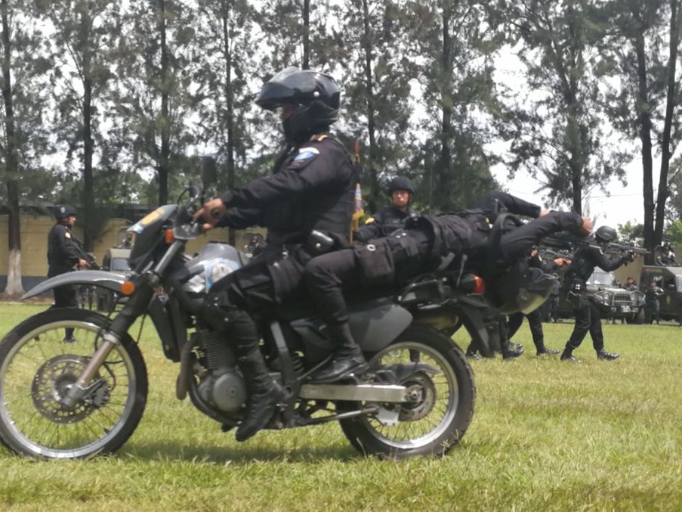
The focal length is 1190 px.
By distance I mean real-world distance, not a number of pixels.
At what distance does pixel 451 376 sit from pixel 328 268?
38.8 inches

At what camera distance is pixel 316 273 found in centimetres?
554

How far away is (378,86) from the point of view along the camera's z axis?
45.4m

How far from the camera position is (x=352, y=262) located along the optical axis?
563cm

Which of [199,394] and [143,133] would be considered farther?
[143,133]

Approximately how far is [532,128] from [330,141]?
136ft

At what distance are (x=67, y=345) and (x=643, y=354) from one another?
42.2ft

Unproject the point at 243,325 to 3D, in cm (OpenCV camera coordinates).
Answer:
(-45, 32, 554)

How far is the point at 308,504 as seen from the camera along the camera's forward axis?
15.6ft

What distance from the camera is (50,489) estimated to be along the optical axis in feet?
15.9

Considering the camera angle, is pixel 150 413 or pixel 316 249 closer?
pixel 316 249

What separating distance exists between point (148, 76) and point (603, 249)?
126ft

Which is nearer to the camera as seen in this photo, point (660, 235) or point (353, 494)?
point (353, 494)

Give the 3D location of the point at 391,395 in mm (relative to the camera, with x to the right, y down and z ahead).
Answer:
(249, 688, 5860)

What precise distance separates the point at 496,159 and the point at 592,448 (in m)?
40.8

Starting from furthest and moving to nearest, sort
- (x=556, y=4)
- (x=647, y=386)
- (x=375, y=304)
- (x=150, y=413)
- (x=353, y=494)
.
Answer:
(x=556, y=4)
(x=647, y=386)
(x=150, y=413)
(x=375, y=304)
(x=353, y=494)

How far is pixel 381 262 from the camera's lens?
5.66 metres

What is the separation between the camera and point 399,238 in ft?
18.9

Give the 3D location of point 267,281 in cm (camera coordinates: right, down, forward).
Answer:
(-34, 12, 557)

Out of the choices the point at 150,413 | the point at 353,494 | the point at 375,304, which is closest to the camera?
the point at 353,494

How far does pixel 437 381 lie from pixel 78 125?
44.4 meters

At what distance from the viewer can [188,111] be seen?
47.0 meters

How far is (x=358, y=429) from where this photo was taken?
19.7 feet
